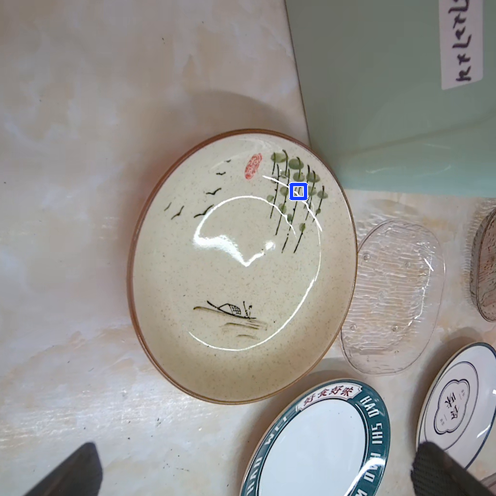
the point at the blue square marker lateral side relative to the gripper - right
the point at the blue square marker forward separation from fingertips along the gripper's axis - 19.1 cm
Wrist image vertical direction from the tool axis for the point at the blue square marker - up
